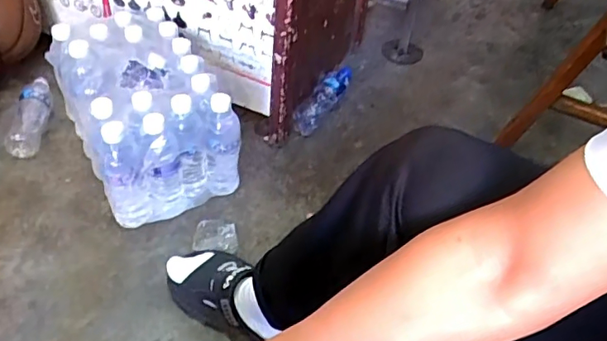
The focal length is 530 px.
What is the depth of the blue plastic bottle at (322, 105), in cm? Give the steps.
Opposite edges: (350, 67), (295, 131)
Physical span ≈ 19.2 cm
Span in pixels = √((350 − 295)² + (131 − 67)²) = 84 px
Distance = focal length × physical span ÷ span in pixels = 530 × 19.2 ÷ 84 = 121.1 cm
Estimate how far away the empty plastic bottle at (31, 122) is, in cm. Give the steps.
Opposite edges: (44, 78), (17, 158)
Physical span ≈ 17.3 cm
Span in pixels = √((44 − 17)² + (158 − 78)²) = 84 px
Distance = focal length × physical span ÷ span in pixels = 530 × 17.3 ÷ 84 = 109.2 cm
